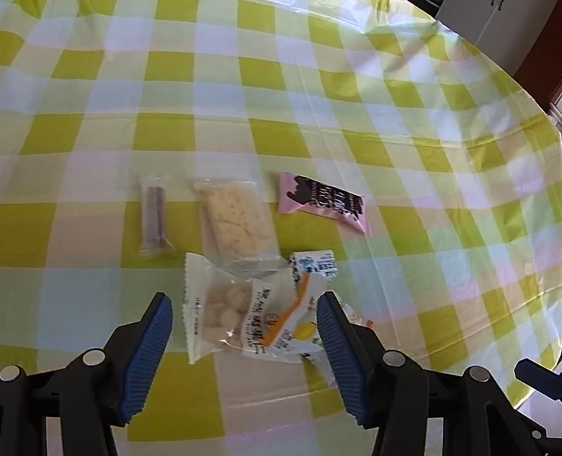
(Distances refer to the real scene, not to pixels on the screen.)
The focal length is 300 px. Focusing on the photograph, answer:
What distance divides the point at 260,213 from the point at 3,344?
20.5 cm

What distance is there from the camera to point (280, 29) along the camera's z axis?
1.230 feet

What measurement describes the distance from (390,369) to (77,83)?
0.363 meters

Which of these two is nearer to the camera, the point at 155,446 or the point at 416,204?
the point at 155,446

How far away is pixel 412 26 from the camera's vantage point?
44.0 centimetres

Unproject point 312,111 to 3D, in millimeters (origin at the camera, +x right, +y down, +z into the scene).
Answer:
(41, -139, 346)

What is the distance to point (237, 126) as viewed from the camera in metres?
0.293

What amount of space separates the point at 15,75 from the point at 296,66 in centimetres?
35.3

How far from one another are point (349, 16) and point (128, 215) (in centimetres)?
46.9

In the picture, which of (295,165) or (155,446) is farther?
(295,165)

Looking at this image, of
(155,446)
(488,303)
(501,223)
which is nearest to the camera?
(155,446)

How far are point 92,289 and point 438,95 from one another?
0.528m

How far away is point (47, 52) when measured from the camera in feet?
0.775

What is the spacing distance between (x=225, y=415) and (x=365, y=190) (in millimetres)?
239

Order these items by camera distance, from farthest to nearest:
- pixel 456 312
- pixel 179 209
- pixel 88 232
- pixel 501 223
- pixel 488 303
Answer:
pixel 501 223
pixel 488 303
pixel 456 312
pixel 179 209
pixel 88 232

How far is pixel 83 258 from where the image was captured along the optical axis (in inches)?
6.83

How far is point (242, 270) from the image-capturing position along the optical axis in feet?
0.621

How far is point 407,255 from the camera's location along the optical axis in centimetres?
27.0

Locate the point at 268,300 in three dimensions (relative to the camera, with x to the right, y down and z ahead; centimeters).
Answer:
(-0.7, 4.6, 19.0)

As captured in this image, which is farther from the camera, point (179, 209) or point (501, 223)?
point (501, 223)

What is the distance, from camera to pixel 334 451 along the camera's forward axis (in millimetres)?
159

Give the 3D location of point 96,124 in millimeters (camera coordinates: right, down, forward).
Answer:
(-172, -99, 237)

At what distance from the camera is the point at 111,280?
0.570 feet
